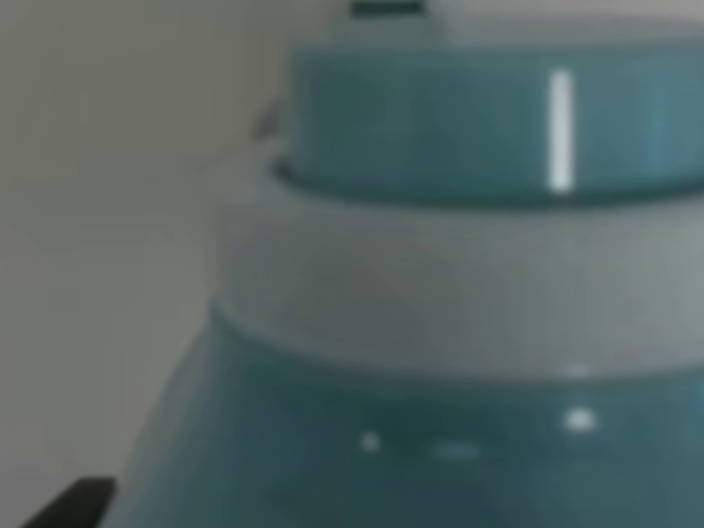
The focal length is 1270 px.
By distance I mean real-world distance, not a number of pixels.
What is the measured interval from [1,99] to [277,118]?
0.067 metres

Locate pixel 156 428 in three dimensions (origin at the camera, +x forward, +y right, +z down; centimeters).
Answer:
(28.7, -4.3, 3.6)

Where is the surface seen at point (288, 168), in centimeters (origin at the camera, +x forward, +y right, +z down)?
(29.9, -1.5, -2.2)

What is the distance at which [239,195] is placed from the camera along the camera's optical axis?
297 mm

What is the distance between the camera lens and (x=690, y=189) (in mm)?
278

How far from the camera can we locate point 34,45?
1.017ft

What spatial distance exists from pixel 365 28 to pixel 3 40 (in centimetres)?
8.7

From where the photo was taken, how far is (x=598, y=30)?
0.276 meters

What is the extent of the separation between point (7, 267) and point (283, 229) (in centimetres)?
6.9

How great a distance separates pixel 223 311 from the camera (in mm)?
299

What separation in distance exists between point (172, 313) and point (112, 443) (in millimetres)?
34

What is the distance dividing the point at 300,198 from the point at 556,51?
67mm

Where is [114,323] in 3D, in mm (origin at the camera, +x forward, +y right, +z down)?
(307, -55, 14)

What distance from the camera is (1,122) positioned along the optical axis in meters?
0.313

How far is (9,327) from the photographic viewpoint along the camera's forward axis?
314 millimetres

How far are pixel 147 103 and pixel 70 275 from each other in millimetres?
45

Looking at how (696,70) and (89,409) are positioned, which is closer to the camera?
(696,70)

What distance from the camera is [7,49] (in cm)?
31.2

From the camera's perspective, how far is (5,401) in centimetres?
31.5
